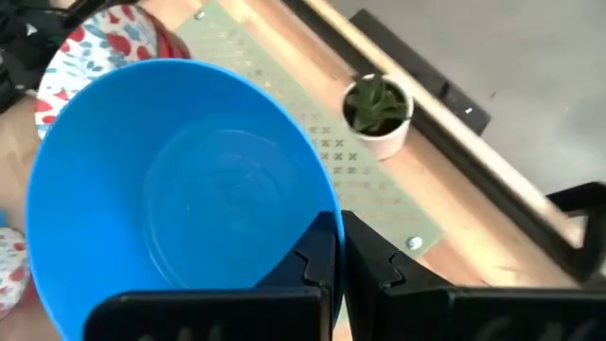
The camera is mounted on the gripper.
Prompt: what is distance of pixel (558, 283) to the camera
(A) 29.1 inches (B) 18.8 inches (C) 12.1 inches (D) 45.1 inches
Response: (C) 12.1 inches

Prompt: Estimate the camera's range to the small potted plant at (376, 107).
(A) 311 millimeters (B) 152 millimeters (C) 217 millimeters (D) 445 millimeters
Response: (A) 311 millimeters

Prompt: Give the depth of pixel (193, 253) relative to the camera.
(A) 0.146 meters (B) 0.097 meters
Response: (A) 0.146 meters

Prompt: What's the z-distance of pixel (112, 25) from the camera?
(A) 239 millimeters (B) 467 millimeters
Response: (A) 239 millimeters

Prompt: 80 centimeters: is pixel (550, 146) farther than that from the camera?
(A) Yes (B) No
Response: (A) Yes

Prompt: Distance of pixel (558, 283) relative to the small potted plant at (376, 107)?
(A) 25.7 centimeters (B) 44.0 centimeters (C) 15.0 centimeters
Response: (A) 25.7 centimeters

